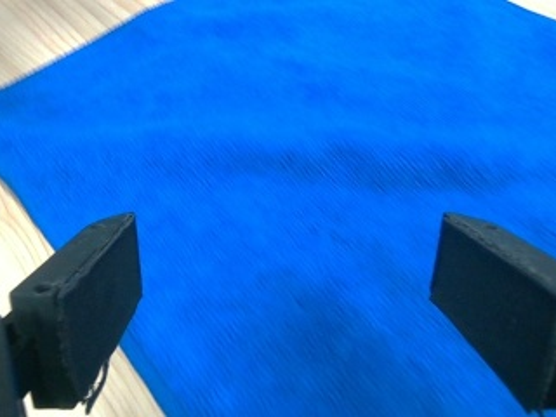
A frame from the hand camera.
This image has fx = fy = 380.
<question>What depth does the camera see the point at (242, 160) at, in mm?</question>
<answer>175 millimeters</answer>
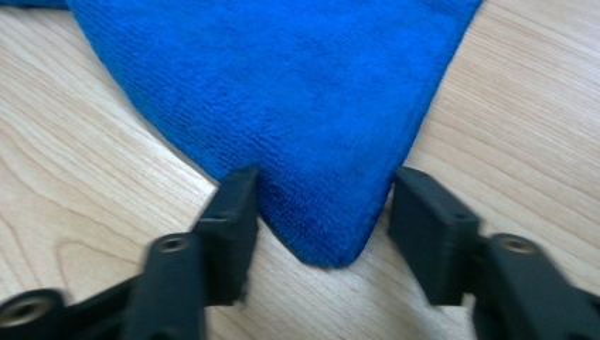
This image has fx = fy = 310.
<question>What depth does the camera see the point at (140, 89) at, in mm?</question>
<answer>110 millimeters</answer>
